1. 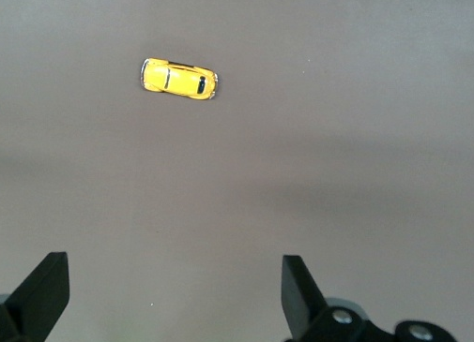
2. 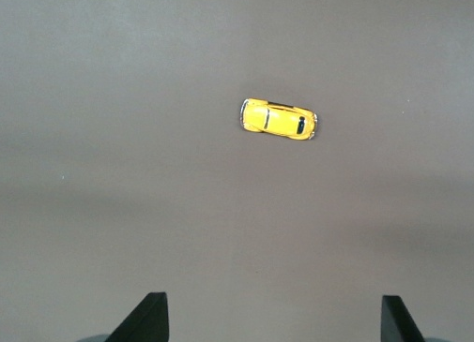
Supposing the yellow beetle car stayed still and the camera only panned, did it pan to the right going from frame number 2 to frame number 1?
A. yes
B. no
A
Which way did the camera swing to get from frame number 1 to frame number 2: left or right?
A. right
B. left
B
